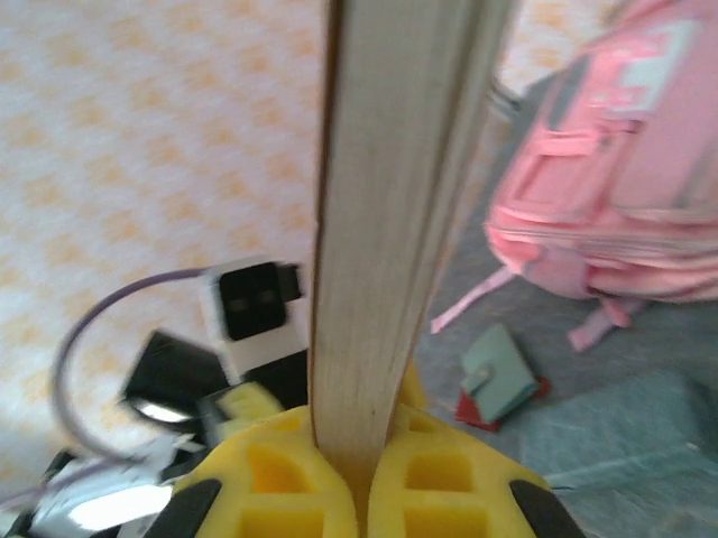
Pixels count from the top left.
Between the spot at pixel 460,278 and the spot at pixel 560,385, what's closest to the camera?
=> the spot at pixel 560,385
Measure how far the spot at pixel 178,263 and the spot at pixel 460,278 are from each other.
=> 476 mm
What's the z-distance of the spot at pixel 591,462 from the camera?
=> 350 mm
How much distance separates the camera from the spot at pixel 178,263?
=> 738 mm
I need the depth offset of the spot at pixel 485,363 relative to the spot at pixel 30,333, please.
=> -149 mm
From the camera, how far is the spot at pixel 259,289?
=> 257 mm
